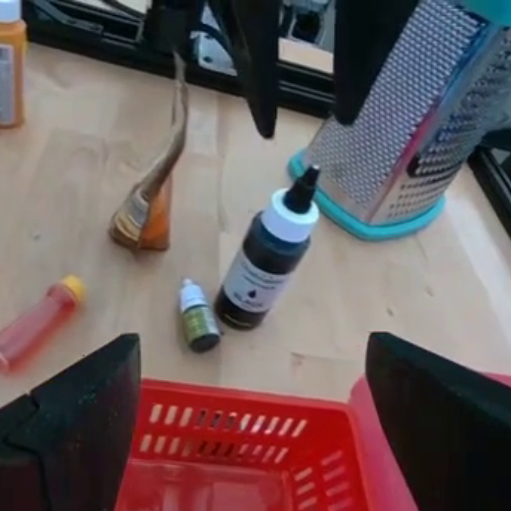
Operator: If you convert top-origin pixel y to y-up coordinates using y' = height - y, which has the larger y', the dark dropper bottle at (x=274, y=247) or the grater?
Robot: the grater
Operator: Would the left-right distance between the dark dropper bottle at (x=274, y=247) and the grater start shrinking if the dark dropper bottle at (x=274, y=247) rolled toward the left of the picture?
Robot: no
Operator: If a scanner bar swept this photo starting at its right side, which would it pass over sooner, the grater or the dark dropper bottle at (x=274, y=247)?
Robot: the grater
